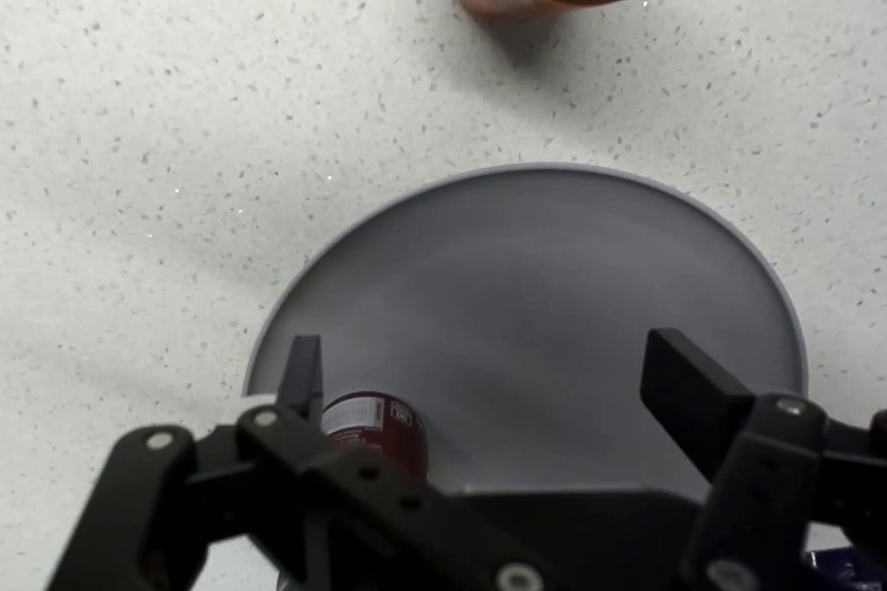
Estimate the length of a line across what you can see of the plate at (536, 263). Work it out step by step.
Physical size ≈ 23.7 cm
Opposite edges: (266, 321), (802, 337)
Size in pixels = √((802 - 266)² + (337 - 321)²) = 536 px
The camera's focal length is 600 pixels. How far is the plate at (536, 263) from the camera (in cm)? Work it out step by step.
Depth = focal length × physical size / size in pixels = 600 × 23.7 / 536 = 26.5 cm
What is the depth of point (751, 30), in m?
0.234
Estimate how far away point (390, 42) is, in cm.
23.7
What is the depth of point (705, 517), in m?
0.078
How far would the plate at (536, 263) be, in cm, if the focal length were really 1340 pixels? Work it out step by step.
Depth = focal length × physical size / size in pixels = 1340 × 23.7 / 536 = 59.2 cm
